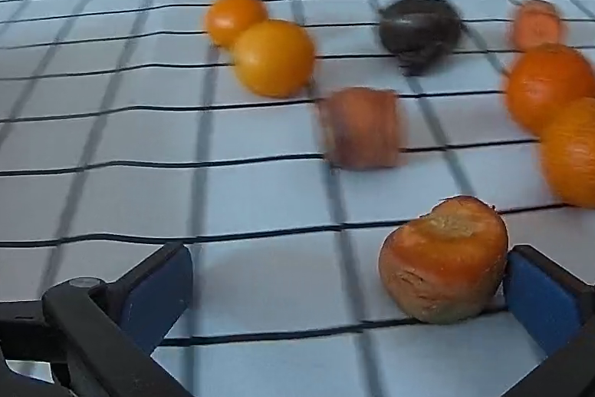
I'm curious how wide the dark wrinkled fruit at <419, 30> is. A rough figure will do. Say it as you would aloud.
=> Four centimetres.
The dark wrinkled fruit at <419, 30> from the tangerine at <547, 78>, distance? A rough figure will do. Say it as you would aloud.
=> Seven centimetres.
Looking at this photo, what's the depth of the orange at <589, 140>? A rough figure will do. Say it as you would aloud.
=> Eighteen centimetres.
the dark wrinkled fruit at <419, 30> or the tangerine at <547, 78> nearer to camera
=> The tangerine.
